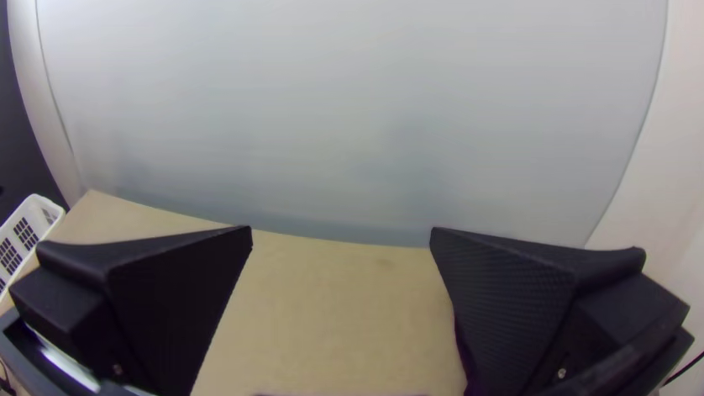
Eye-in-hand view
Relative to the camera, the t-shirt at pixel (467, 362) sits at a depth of 34.3 cm.
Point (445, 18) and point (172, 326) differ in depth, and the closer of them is point (172, 326).
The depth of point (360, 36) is 41.6 cm.
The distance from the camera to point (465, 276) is 8.4 cm.
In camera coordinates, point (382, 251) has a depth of 52.8 cm.
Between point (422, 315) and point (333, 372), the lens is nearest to point (333, 372).
